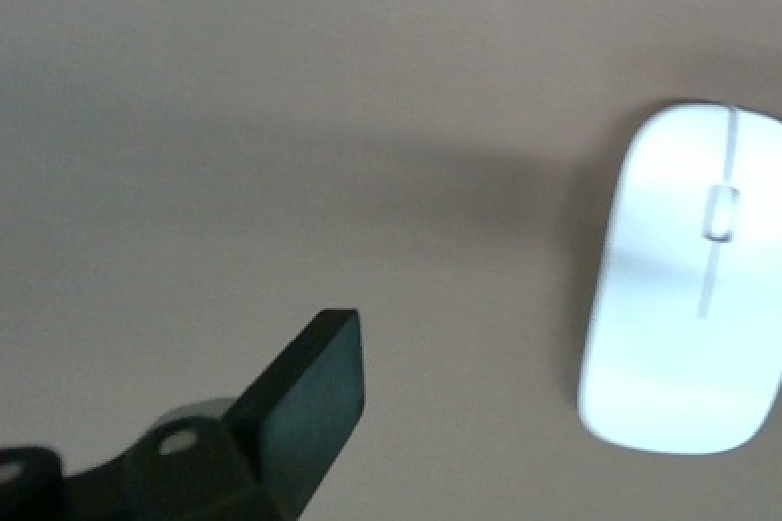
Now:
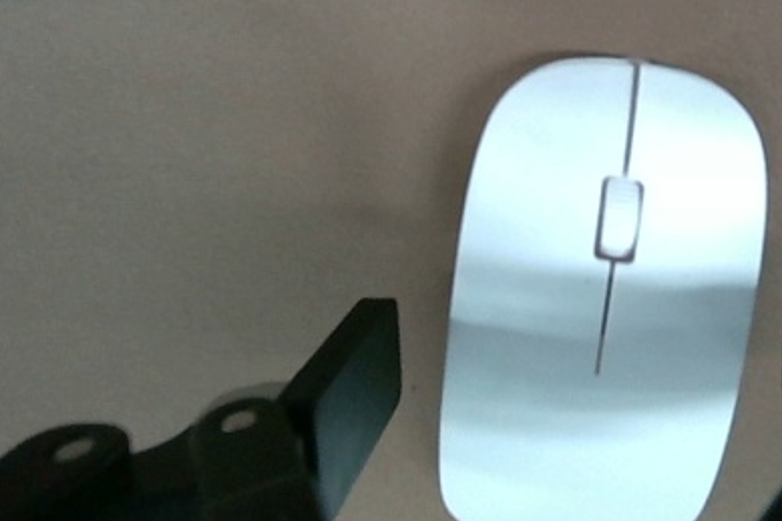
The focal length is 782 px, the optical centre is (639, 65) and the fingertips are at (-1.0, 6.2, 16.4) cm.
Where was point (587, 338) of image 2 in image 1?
[694, 291]
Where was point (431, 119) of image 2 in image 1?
[586, 141]
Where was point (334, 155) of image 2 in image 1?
[517, 161]
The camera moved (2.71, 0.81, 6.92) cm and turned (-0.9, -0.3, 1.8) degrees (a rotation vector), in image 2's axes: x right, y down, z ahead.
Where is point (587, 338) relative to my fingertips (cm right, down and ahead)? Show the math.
Match in image 1: (694, 291)
Lens distortion: small
Without the rotation = (694, 291) rotated by (0.9, 0.3, -1.8) degrees = (705, 276)
Disparity in x = 705 - 587 = 118 px
Pixels from centre = 705 - 639 = 66 px
Depth = (focal length × move right - pixels from centre × move ahead) / disparity = (782 × 2.71 - 66 × 6.92) / 118 = (2119.22 - 456.72) / 118 = 1662.5 / 118 = 14.1 cm
Right of the camera = (x - centre x) × depth / focal length = (587 - 639) × 14.1 / 782 = -0.9 cm
Down from the camera = (y - centre y) × depth / focal length = (338 - 65) × 14.1 / 782 = 4.9 cm
From the fingertips = (right, down, depth) - fingertips = (-0.9, 4.9, 14.1) - (-1.0, 6.2, 16.4) = (0.1, -1.3, -2.3) cm
If I closed now, would that point be between the fingertips? maybe
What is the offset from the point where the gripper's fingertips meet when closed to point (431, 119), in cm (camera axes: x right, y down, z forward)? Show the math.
Match in image 1: (586, 141)
Lens distortion: small
Without the rotation = (586, 141) rotated by (0.9, 0.3, -1.8) degrees = (592, 130)
Disparity in x = 592 - 431 = 161 px
Pixels from centre = 592 - 639 = -47 px
Depth = (focal length × move right - pixels from centre × move ahead) / disparity = (782 × 2.71 - (-47) × 6.92) / 161 = (2119.22 - (-325.24)) / 161 = 2444.46 / 161 = 15.2 cm
Right of the camera = (x - centre x) × depth / focal length = (431 - 639) × 15.2 / 782 = -4.0 cm
Down from the camera = (y - centre y) × depth / focal length = (119 - 65) × 15.2 / 782 = 1.0 cm
From the fingertips = (right, down, depth) - fingertips = (-4.0, 1.0, 15.2) - (-1.0, 6.2, 16.4) = (-3.0, -5.2, -1.2) cm
If I closed now, would that point be between the fingertips? no
